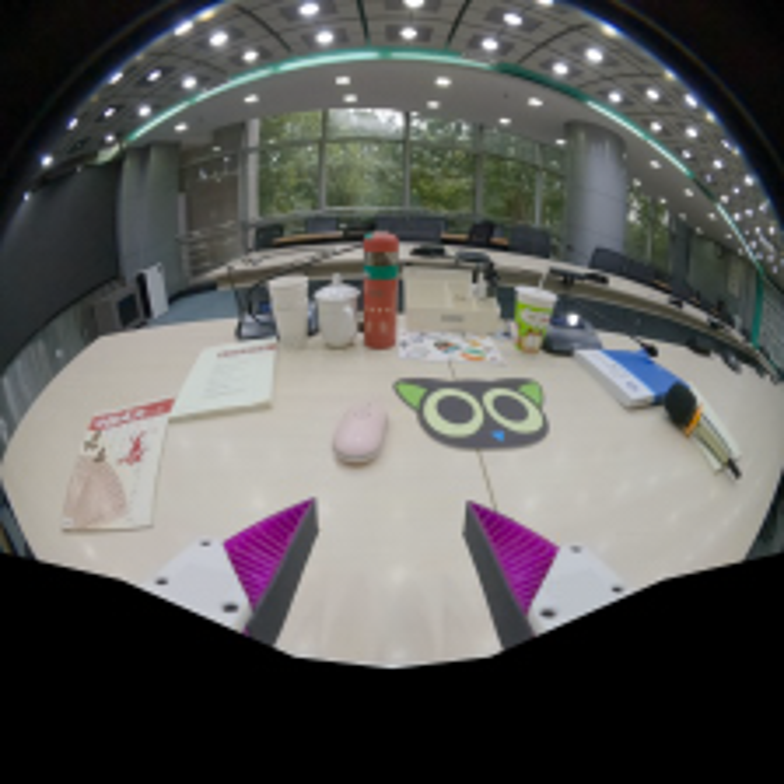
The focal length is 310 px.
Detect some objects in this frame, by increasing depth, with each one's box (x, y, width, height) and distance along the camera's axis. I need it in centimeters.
pink computer mouse: [332, 402, 56, 60]; 34.8 cm
cat face mouse pad: [396, 378, 154, 74]; 43.5 cm
white paper notebook: [172, 340, 104, 80]; 48.9 cm
blue and white book: [574, 350, 108, 56]; 49.4 cm
red thermos bottle: [364, 231, 35, 119]; 50.1 cm
white paper cup: [266, 276, 42, 36]; 52.3 cm
white paper cup: [514, 287, 42, 67]; 53.2 cm
white lidded mug: [315, 273, 45, 73]; 54.1 cm
white paper cup: [273, 301, 35, 49]; 56.7 cm
colorful sticker sheet: [399, 329, 105, 35]; 62.1 cm
beige storage box: [402, 266, 102, 70]; 69.9 cm

